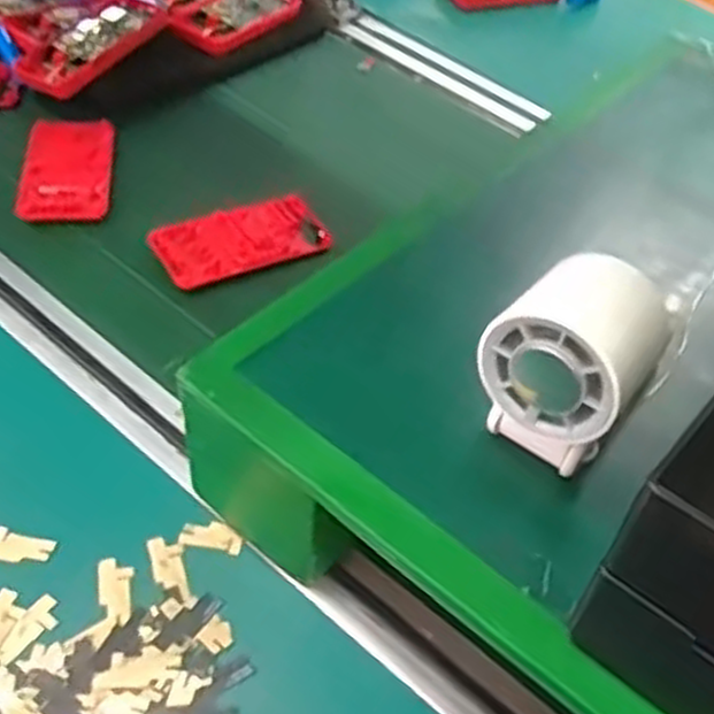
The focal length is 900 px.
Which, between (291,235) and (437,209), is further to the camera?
(291,235)

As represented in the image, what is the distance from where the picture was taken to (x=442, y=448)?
0.419m

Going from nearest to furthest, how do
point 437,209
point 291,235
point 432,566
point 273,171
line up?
point 432,566
point 437,209
point 291,235
point 273,171

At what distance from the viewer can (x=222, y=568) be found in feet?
1.596

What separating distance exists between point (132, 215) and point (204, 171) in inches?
3.73

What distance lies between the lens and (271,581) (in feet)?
1.570

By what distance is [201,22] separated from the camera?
2.624 ft

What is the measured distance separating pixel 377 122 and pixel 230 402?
46.4 cm

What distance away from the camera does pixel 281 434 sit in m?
0.412

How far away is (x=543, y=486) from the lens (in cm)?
41.1

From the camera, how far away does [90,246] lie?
2.156 feet

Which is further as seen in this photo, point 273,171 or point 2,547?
point 273,171

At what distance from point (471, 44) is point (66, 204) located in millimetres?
469

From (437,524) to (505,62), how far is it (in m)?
0.672

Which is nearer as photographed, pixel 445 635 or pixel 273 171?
pixel 445 635

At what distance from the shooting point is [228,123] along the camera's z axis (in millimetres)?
773

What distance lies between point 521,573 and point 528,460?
0.199 ft

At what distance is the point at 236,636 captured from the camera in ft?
1.511

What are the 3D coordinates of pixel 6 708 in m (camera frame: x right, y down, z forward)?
(-0.166, 0.167, 0.426)

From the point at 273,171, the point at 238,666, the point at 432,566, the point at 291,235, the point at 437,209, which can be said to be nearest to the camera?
the point at 432,566

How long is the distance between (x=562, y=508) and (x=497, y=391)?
6.9 cm

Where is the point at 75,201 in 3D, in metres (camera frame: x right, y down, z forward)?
(-0.203, -0.111, 0.661)

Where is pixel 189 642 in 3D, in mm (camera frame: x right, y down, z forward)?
(-85, 145, 455)
